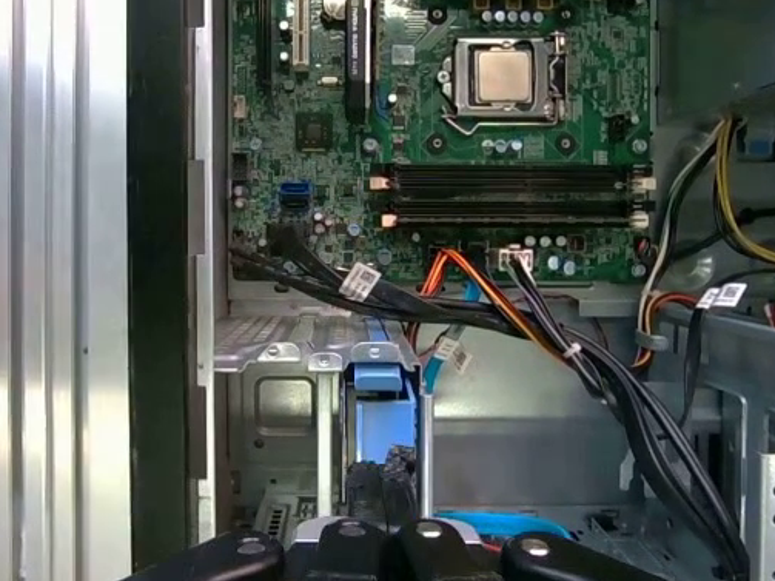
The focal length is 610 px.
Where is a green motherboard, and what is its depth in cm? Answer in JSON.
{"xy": [473, 117], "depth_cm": 35.2}
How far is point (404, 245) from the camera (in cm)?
35.4
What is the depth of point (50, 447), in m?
0.378
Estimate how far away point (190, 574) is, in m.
0.098
